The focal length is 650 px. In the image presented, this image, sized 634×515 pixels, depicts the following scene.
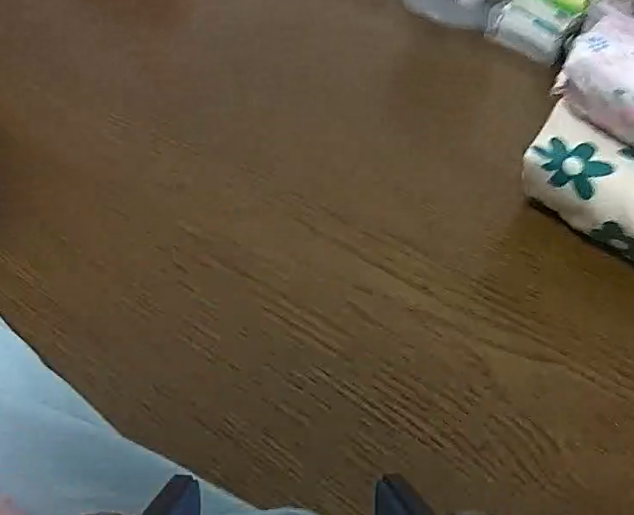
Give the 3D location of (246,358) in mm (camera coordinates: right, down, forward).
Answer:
(-25, 36, 230)

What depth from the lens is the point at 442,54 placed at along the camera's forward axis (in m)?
0.43

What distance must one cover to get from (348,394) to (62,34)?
322mm

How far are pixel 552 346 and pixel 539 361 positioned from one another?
0.01 meters

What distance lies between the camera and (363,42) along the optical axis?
0.42m

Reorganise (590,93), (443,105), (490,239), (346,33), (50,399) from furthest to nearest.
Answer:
(346,33), (443,105), (490,239), (590,93), (50,399)

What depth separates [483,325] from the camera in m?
0.26

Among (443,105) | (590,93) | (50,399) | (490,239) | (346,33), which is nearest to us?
(50,399)

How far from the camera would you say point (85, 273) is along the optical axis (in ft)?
0.82

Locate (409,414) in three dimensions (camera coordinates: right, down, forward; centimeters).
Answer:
(3.3, 5.4, 22.1)

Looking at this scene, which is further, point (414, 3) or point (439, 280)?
point (414, 3)

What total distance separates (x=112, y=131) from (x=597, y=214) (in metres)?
0.24

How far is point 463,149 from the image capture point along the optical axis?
0.34 meters

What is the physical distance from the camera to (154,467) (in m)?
0.18

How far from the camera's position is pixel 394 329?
24.8 centimetres

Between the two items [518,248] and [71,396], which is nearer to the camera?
[71,396]

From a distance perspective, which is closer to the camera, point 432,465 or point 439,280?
point 432,465

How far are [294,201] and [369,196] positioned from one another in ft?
0.12

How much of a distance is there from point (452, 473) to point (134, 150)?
212mm

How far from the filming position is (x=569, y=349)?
25.2cm

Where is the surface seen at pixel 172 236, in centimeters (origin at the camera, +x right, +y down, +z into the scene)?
(-6.1, -0.9, 27.0)

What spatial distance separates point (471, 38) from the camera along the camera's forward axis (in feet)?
1.49

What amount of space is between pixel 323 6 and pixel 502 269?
0.28m
